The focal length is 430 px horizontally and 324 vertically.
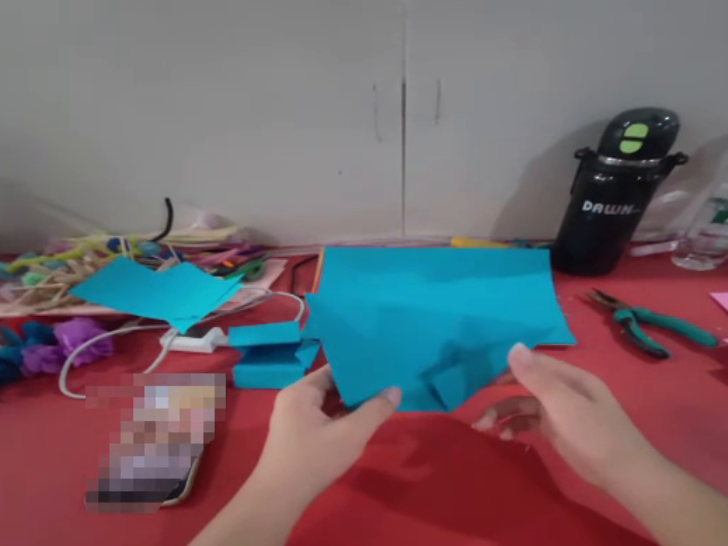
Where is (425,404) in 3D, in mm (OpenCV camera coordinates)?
(46, 130, 306)

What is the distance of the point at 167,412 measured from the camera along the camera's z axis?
366mm

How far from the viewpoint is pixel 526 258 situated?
0.622 meters

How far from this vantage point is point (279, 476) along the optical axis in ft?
0.758

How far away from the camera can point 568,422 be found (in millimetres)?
240

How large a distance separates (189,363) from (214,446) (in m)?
0.129

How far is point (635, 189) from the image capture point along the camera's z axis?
0.508 meters

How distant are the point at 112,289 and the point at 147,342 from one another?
9.2 centimetres

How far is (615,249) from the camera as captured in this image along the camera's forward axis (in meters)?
0.564

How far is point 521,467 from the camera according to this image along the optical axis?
299mm

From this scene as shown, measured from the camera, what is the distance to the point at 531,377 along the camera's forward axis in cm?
25.1

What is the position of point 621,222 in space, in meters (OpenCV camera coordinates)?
(0.304, -0.076, 0.535)

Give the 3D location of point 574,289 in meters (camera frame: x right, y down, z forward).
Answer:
(0.264, 0.028, 0.545)

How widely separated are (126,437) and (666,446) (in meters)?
0.453

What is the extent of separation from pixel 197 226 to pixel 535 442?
0.575 m

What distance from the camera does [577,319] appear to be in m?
0.484
